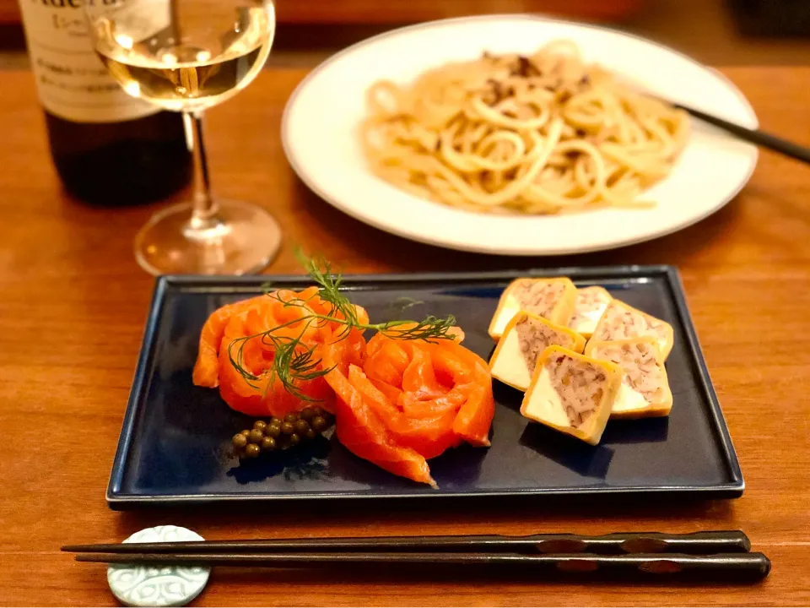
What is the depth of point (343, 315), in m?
0.37
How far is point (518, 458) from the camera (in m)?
0.35
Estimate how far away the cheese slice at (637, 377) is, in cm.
36.2
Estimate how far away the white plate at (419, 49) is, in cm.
51.6
